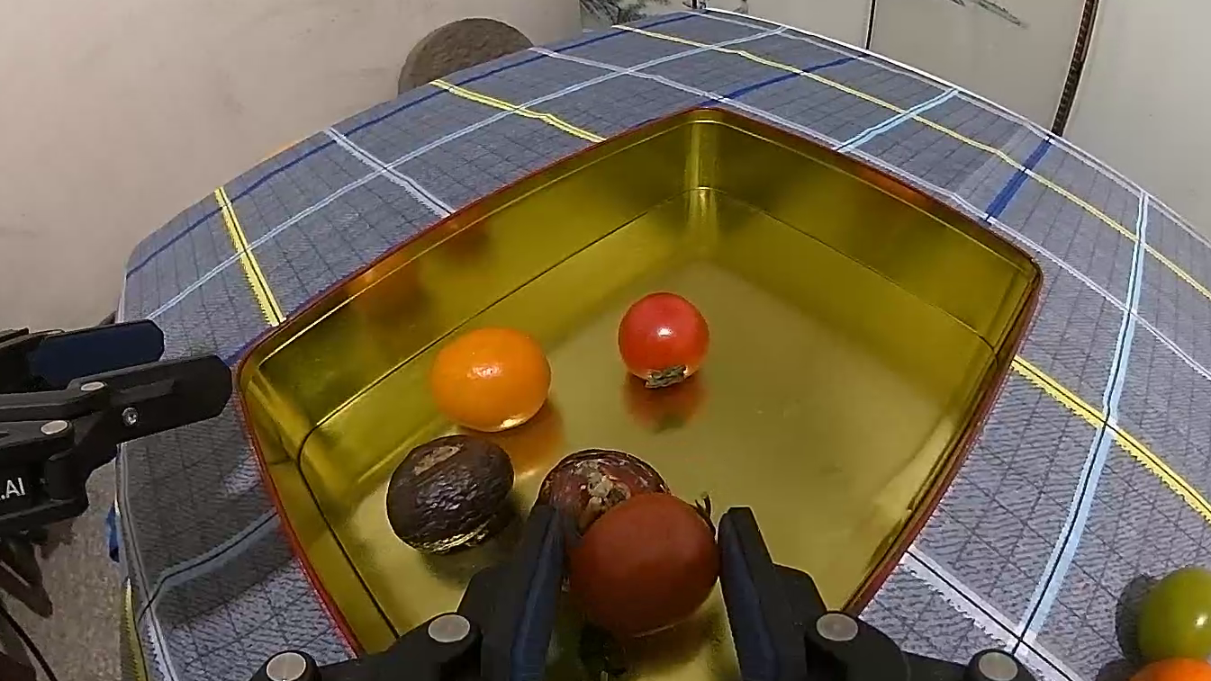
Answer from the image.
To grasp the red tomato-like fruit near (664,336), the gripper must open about 3.0 centimetres.
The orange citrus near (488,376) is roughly 3.9 centimetres across.
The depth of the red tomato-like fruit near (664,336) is 17.9 centimetres.
